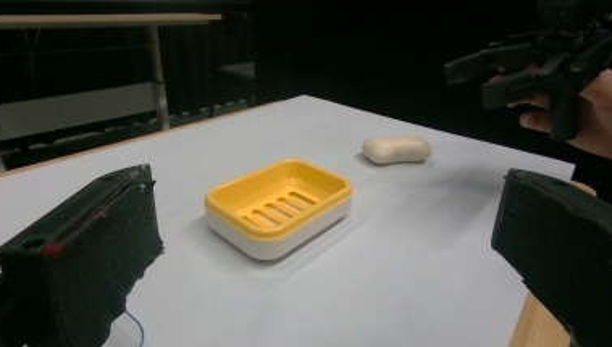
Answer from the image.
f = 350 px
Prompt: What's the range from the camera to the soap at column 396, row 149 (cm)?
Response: 48 cm

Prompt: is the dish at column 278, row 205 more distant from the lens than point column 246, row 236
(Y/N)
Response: Y

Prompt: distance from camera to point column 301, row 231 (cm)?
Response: 30 cm

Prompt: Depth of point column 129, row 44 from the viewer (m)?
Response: 2.05 m

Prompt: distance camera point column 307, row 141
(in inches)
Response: 22 in

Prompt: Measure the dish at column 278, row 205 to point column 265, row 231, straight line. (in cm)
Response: 8 cm

